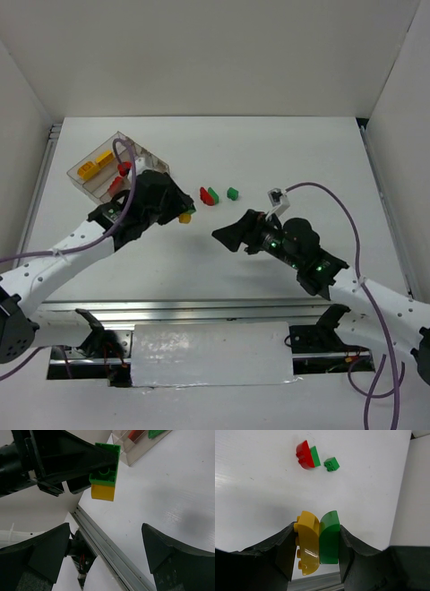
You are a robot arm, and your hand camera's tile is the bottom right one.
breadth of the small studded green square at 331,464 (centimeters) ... 3.5
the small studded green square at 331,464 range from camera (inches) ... 14.0
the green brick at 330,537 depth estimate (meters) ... 0.125
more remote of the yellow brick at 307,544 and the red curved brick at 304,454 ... red curved brick
